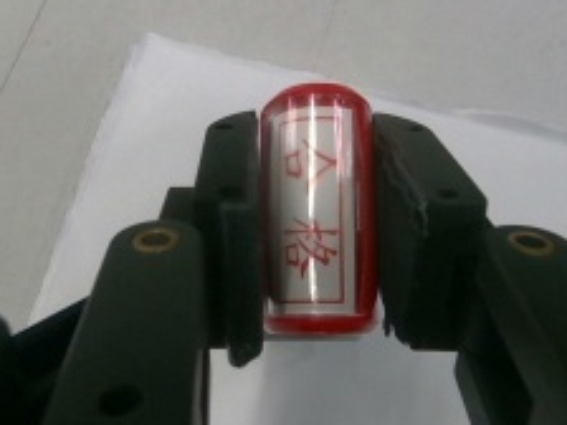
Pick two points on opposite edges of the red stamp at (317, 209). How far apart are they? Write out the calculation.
True span ≈ 4.7 cm
Edge pixels: (317, 84), (317, 335)
Span in pixels = 335 − 84 = 251 px
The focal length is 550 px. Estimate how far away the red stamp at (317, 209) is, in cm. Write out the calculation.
Distance from the camera = focal length × true span / span in pixels = 550 × 4.7 / 251 = 10.3 cm
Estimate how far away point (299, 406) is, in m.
0.143
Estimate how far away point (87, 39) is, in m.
0.174
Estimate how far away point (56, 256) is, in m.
0.153
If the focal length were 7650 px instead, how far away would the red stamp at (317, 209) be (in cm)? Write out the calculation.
Distance from the camera = focal length × true span / span in pixels = 7650 × 4.7 / 251 = 143.2 cm
